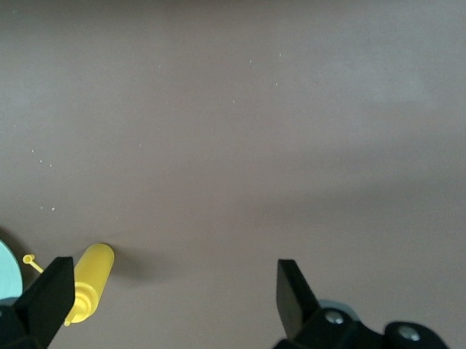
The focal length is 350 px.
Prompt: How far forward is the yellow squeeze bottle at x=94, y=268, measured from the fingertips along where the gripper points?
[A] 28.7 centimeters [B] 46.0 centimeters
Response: [A]

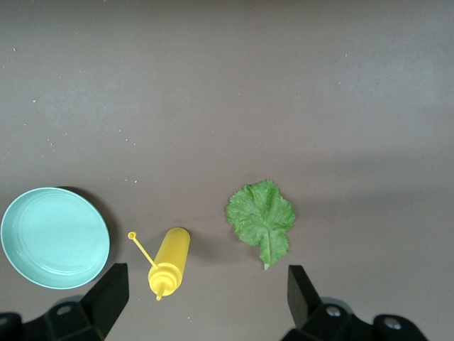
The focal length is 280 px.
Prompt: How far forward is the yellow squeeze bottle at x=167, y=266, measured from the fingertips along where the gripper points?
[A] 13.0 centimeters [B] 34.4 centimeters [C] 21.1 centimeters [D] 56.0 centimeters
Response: [C]

